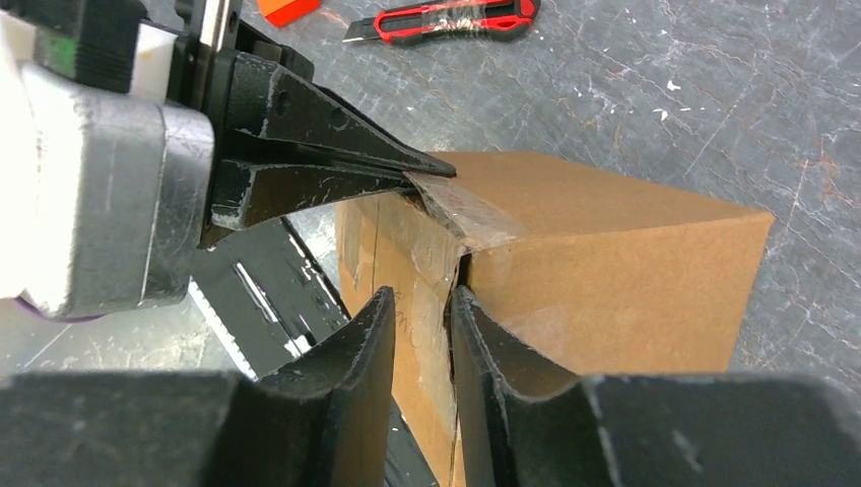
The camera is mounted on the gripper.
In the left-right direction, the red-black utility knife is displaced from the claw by 1.5 centimeters to the left.
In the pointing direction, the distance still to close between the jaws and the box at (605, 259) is 2.2 centimeters.
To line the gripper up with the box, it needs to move 7.0 centimeters to the right.
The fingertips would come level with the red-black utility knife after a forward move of 32.6 centimeters.
